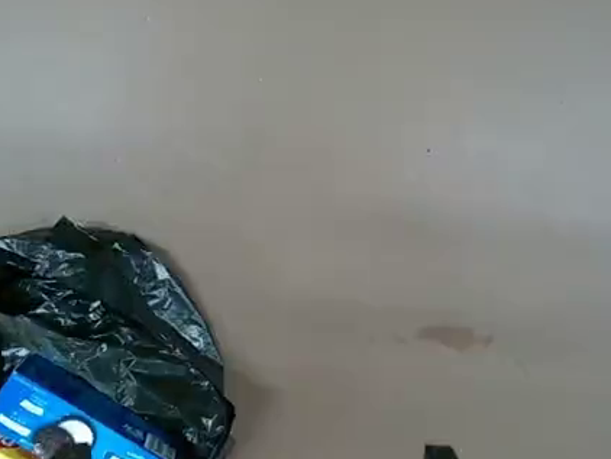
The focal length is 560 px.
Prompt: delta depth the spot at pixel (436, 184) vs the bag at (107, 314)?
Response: Close to 4.1 inches.

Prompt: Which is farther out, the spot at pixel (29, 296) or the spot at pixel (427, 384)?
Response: I think the spot at pixel (427, 384).

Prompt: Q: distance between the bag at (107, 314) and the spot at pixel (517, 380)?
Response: 16.9 inches

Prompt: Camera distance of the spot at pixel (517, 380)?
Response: About 23.7 inches.

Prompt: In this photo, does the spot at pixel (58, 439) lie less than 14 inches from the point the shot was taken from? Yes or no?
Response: No.

